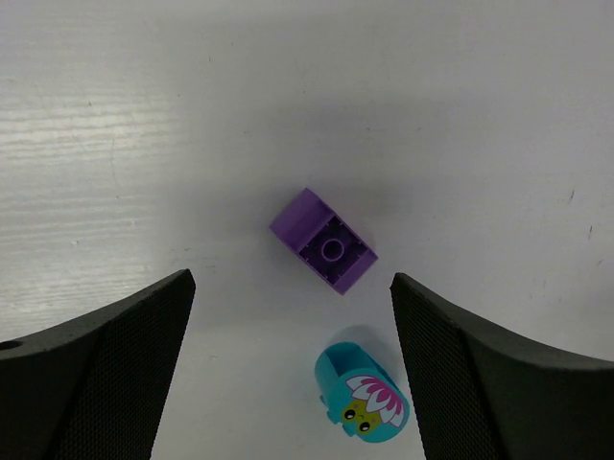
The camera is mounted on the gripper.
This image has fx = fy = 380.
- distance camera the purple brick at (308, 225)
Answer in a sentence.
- By my estimate, the purple brick at (308, 225) is 7.8 inches from the camera.
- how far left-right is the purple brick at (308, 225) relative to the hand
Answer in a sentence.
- Taken left-right from the claw, the purple brick at (308, 225) is located 0.3 inches right.
